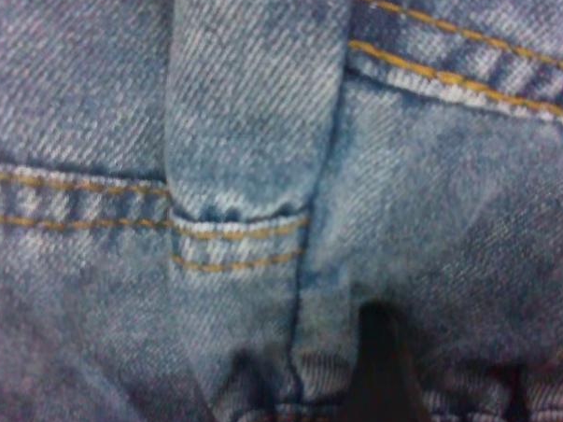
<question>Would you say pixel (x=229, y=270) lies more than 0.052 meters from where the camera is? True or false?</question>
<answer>True</answer>
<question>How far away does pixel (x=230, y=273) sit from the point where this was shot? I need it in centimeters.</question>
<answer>11 centimeters</answer>
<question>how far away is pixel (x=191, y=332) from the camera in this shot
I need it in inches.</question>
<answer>4 inches</answer>
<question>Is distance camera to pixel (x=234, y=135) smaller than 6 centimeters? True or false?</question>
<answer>False</answer>
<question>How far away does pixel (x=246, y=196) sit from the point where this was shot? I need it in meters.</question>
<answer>0.10 meters</answer>
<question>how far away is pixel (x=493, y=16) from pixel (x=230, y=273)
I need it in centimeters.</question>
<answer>7 centimeters</answer>
